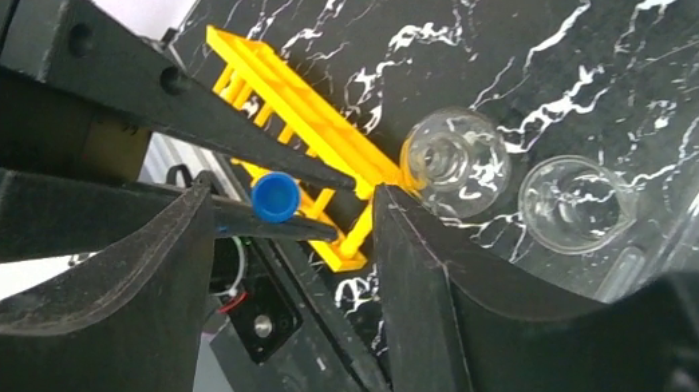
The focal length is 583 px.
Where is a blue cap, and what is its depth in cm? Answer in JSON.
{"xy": [275, 194], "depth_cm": 15.6}
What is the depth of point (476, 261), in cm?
8.9
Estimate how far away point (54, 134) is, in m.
0.149
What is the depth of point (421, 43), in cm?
49.3
